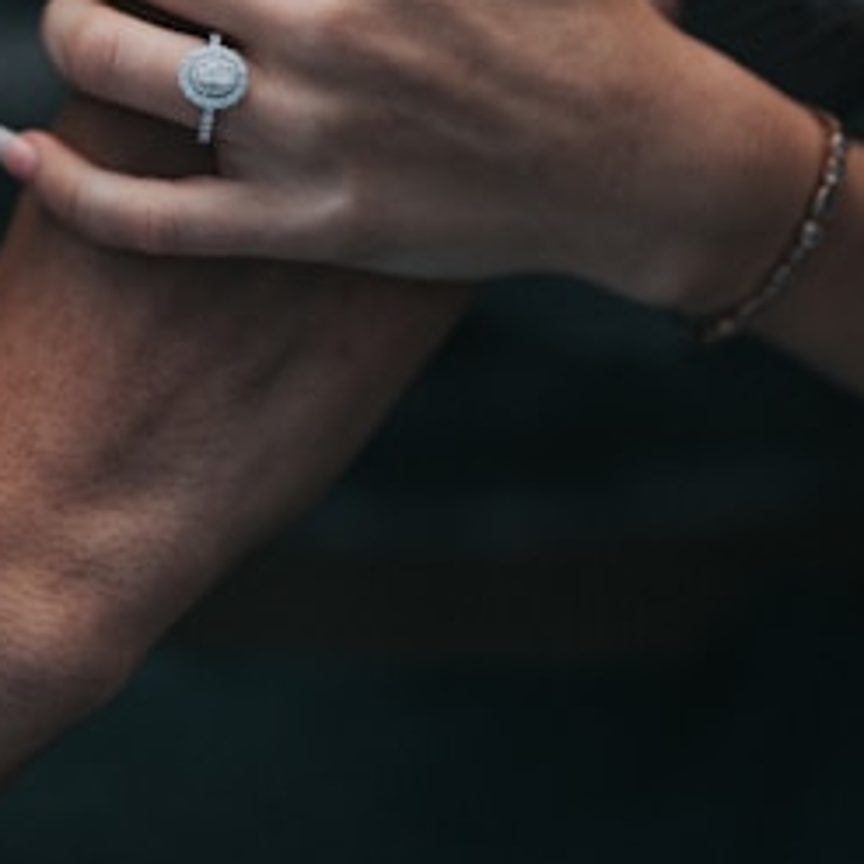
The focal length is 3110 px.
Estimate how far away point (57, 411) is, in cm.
66.9
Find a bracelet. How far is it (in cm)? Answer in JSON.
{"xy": [795, 246], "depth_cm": 67.8}
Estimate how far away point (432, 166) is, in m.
0.646
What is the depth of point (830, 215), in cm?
67.7
